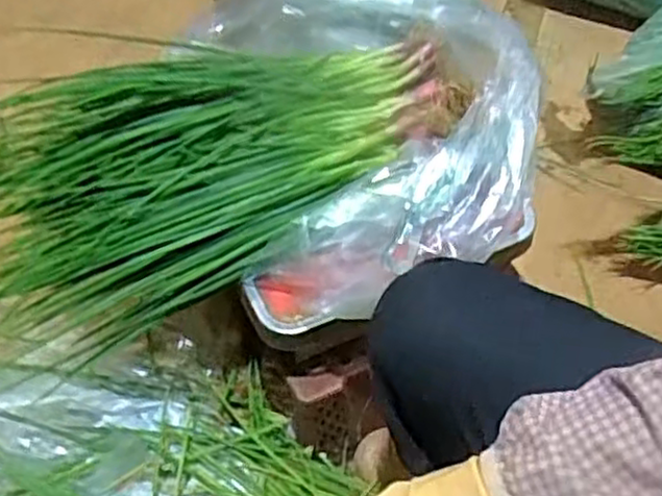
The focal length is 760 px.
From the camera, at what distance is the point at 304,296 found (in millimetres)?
688

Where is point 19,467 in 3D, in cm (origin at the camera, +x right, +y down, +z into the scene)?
(-33.1, 23.3, 80.6)

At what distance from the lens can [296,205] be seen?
714 mm

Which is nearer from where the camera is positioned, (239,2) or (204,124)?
(204,124)

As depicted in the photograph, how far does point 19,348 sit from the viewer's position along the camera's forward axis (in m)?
0.847

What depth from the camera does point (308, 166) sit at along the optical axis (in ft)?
2.405

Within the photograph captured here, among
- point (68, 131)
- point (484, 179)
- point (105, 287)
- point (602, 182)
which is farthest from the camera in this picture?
point (602, 182)

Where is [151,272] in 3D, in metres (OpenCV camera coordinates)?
(-0.167, 0.023, 0.707)

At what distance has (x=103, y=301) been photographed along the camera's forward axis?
70.7cm

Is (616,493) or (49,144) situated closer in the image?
(616,493)

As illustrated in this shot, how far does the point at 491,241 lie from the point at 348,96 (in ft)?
0.813

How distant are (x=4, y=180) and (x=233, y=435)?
0.353 meters

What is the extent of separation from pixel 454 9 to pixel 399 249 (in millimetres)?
339

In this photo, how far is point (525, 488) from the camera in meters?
0.370

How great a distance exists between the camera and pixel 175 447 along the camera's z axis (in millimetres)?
779

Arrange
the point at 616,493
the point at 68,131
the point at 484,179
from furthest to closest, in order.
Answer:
the point at 68,131, the point at 484,179, the point at 616,493

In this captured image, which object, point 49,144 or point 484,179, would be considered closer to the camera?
point 484,179

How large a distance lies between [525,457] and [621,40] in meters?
1.018

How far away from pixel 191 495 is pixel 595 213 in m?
0.658

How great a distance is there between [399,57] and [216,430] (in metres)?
0.436

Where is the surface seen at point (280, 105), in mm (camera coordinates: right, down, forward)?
(-51, -144, 770)

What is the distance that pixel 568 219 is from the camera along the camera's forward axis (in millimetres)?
1044

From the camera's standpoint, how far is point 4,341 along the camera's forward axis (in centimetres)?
86.6
